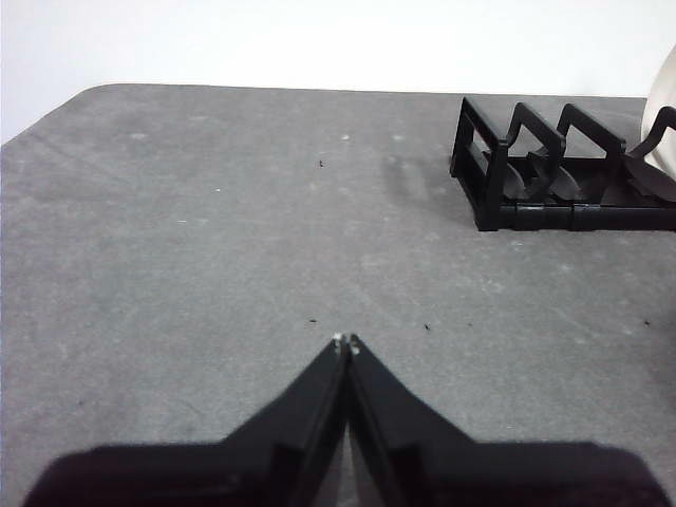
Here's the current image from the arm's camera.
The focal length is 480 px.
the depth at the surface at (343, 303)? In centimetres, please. 32.2 cm
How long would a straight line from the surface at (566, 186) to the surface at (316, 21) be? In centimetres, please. 45.0 cm
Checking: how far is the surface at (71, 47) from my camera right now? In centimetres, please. 69.1 cm
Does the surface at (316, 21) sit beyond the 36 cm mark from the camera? yep
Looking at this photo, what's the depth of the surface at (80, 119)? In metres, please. 0.589 m
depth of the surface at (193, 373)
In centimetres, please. 26.8 cm
